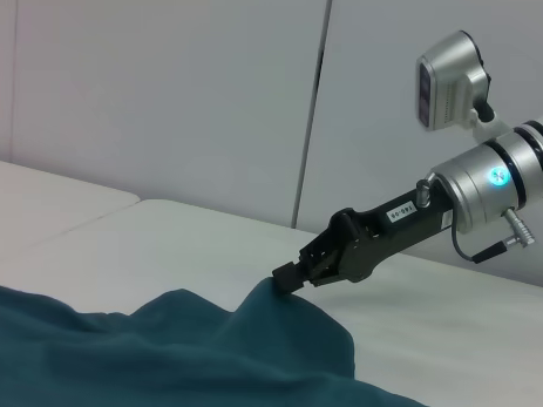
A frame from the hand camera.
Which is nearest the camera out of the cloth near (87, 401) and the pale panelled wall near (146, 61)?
The cloth.
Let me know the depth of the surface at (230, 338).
~50.5 centimetres.
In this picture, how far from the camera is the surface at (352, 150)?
~80.3 centimetres.
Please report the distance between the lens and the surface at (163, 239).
~72.8 centimetres.
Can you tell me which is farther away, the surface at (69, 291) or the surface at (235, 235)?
The surface at (235, 235).
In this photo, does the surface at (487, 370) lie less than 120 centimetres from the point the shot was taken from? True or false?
True.
